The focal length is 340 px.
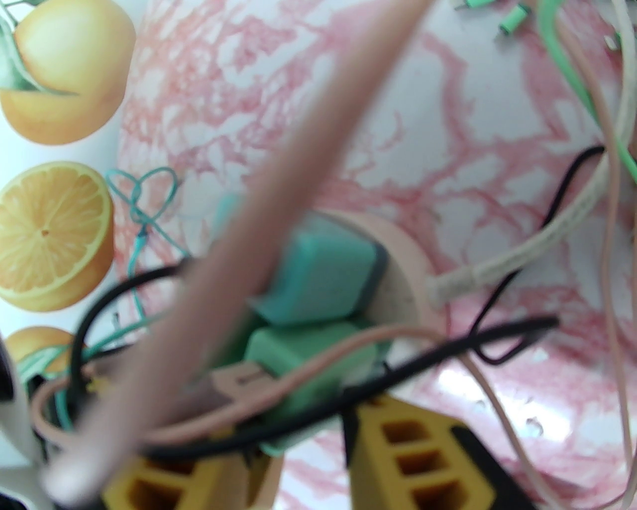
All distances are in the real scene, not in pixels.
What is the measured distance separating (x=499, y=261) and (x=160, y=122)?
33.1cm

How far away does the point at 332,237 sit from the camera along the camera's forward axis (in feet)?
0.314

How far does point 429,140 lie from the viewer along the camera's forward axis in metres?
0.124

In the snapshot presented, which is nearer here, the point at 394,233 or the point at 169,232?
the point at 394,233

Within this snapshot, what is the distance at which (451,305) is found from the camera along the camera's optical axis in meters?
0.124

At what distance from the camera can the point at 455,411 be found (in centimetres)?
12.2

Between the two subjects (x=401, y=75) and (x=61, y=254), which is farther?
(x=61, y=254)

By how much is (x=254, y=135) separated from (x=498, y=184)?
0.148 metres

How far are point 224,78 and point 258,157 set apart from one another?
0.080 m

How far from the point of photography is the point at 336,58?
5.95 inches

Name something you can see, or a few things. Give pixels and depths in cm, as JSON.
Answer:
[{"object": "socket", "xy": [403, 264], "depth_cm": 11.5}]

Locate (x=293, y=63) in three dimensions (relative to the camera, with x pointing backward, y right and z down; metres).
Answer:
(-0.173, -0.003, -0.102)

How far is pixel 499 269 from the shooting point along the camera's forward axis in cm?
10.6

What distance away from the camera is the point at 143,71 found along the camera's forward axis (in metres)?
0.361

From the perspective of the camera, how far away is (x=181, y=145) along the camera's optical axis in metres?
0.276

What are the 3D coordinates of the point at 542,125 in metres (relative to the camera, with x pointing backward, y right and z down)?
(-0.088, 0.088, -0.042)

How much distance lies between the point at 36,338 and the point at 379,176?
68.6 centimetres
